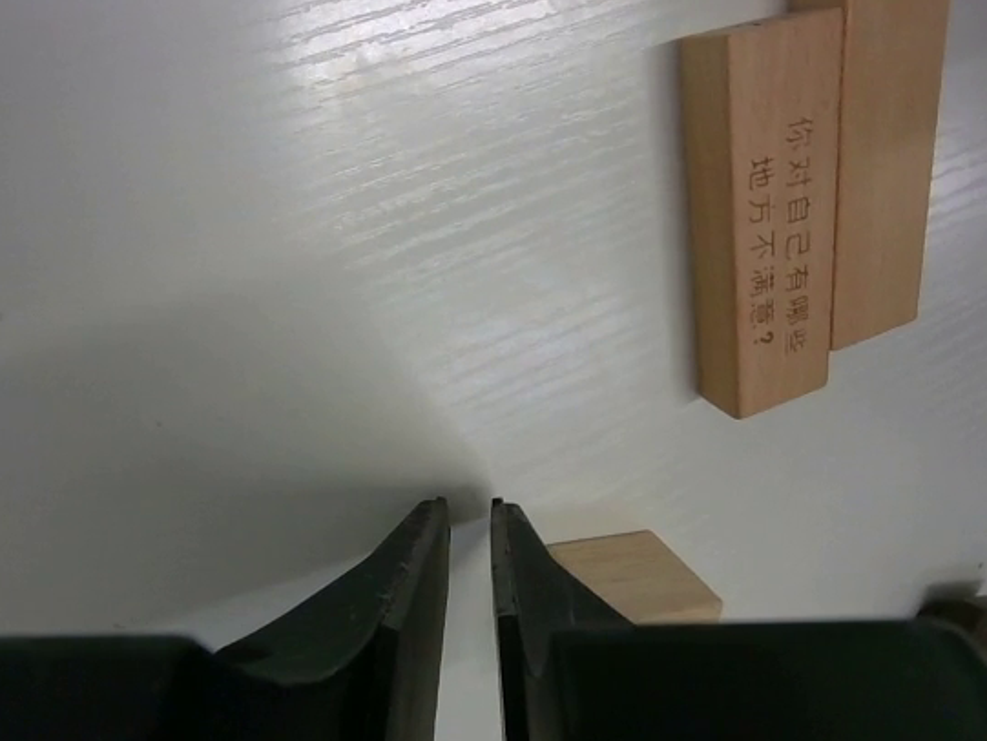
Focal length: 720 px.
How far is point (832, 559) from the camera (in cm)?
20.8
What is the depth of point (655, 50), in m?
0.127
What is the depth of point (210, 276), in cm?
11.6
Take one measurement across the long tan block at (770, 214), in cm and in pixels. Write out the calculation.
True span ≈ 2.8 cm
Endpoints: (690, 218), (834, 212)
Span in the image = √((834 − 690)² + (218 − 212)²) = 144 px
